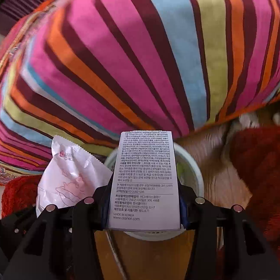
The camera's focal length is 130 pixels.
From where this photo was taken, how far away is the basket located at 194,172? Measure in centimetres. That's 23.9 centimetres.
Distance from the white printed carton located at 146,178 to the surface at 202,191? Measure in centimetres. Best guess: 19.4 centimetres.
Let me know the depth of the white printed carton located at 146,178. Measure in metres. The white printed carton located at 146,178 sits about 0.091 metres away.
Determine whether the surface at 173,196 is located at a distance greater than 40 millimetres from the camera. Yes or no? Yes.
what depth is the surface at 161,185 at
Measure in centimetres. Depth: 8.8 centimetres.
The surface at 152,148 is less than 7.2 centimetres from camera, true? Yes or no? No.
